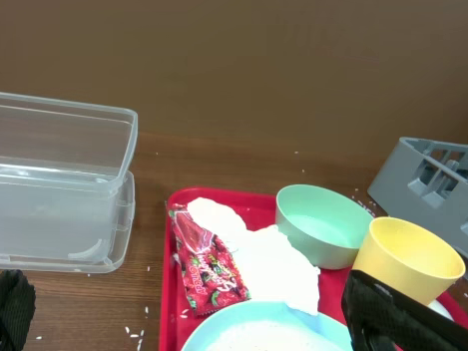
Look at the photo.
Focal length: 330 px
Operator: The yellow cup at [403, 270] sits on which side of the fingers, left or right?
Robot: right
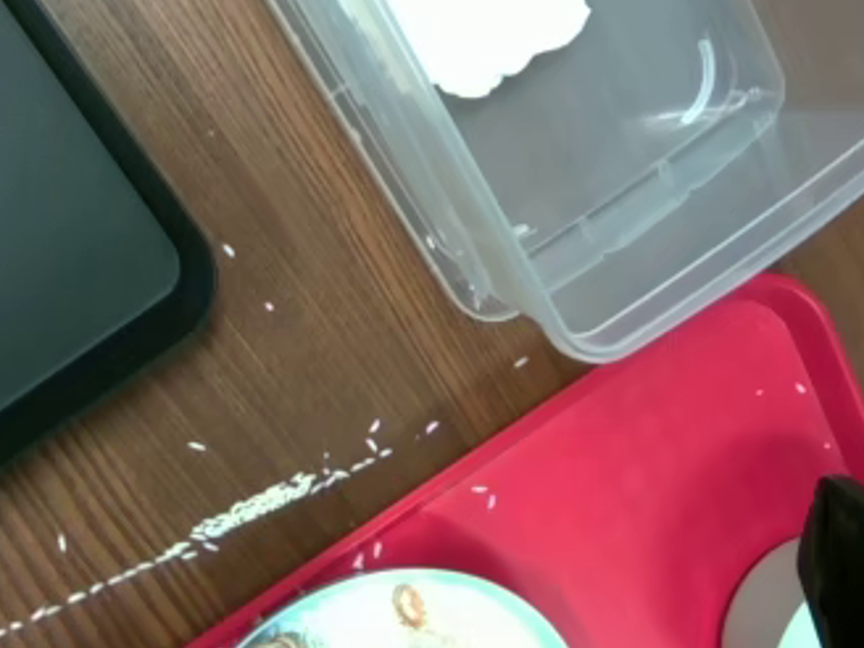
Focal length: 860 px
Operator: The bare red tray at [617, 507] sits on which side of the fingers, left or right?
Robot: right
